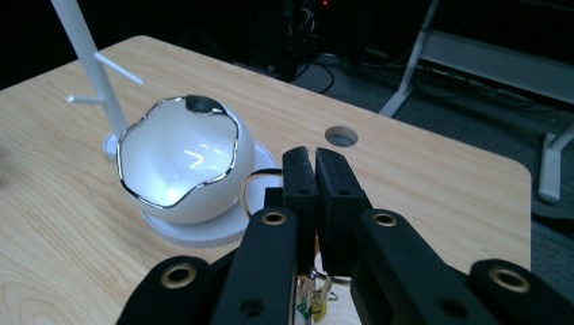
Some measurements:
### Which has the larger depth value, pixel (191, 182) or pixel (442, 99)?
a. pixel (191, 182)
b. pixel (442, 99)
b

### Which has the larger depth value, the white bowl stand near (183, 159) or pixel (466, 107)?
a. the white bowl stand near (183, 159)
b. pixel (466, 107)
b

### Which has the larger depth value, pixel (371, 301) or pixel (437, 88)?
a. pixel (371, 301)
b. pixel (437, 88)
b

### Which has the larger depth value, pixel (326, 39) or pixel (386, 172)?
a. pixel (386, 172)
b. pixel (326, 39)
b

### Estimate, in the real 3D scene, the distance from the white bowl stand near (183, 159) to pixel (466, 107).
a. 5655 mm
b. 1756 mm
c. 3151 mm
b

